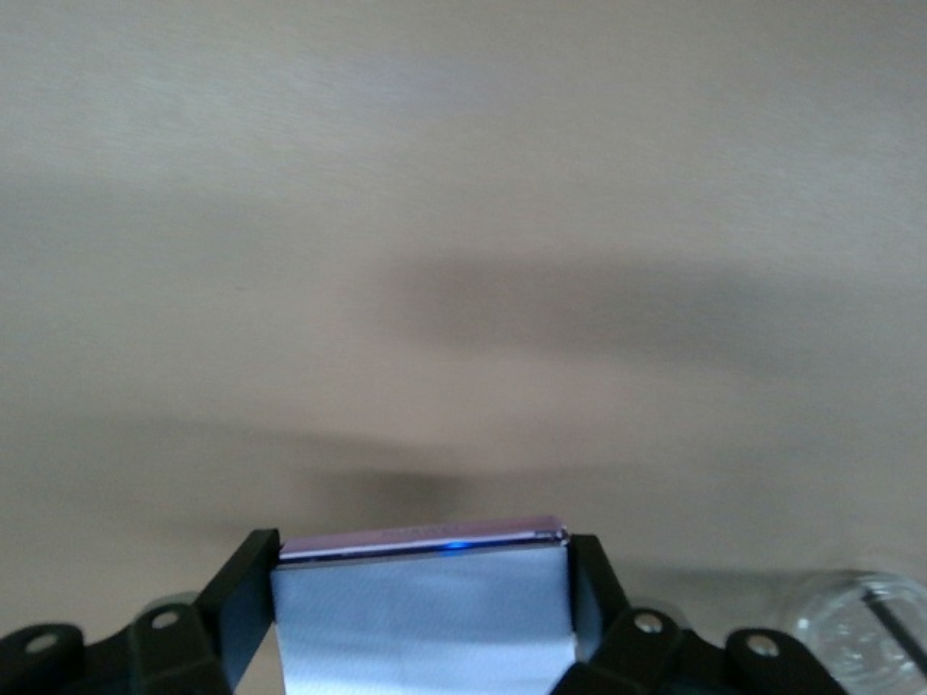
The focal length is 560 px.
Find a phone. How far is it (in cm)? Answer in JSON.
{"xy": [445, 608], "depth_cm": 13.6}
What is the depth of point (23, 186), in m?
0.18
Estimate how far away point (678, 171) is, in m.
0.18
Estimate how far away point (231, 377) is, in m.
0.20
